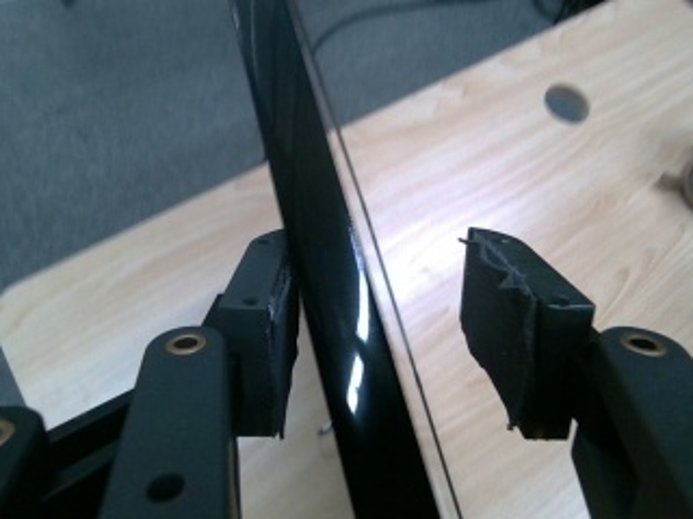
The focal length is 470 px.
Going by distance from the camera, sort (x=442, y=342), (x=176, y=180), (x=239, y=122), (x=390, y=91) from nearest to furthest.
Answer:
1. (x=442, y=342)
2. (x=176, y=180)
3. (x=239, y=122)
4. (x=390, y=91)

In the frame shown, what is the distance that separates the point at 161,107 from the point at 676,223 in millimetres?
1098

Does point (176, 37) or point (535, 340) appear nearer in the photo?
point (535, 340)

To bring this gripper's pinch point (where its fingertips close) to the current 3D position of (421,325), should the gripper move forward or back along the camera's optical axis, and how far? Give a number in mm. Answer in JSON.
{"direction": "forward", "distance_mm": 268}

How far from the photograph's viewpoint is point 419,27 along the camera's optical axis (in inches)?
53.04

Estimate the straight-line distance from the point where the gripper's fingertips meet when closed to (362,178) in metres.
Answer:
0.317

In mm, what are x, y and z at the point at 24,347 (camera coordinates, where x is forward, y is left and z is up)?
(331, 232, -63)

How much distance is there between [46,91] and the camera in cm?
111.4

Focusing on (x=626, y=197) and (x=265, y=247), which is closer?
(x=265, y=247)

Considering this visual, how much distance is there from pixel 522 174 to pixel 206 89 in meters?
0.974

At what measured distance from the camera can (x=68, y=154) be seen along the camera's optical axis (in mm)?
1068

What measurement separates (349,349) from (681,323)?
44.0 centimetres

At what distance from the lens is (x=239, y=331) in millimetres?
75

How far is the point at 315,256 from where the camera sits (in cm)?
9.5

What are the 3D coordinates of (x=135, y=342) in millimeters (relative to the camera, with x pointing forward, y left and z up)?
(343, 157, -62)

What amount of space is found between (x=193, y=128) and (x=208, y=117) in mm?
49

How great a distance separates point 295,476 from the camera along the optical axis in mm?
328

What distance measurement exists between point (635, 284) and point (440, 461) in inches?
9.39

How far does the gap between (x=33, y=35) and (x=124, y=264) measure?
1.166 metres

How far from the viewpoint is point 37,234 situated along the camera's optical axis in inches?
39.20

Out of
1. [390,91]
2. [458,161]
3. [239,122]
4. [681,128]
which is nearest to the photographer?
[458,161]

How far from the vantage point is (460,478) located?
0.343m

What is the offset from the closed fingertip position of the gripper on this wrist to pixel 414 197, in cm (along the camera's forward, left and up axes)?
(30.8, -5.3, 5.7)

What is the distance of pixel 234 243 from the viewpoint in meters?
0.381

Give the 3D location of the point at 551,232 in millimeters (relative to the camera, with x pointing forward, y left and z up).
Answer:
(428, -184, 24)

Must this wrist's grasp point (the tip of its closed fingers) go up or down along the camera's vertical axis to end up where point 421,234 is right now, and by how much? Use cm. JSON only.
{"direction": "up", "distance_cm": 2.3}

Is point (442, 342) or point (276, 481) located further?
point (442, 342)
